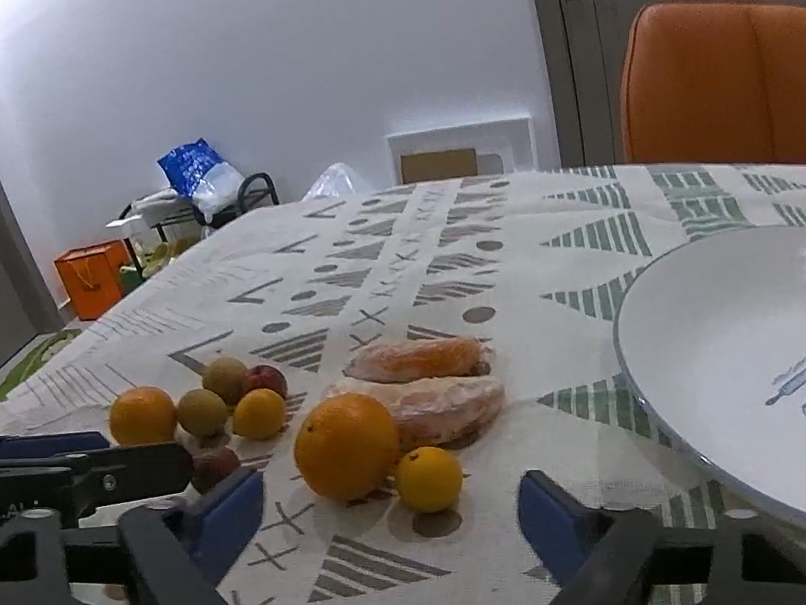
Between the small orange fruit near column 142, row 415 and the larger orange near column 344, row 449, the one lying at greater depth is the small orange fruit.
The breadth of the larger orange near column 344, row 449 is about 4.2 centimeters.
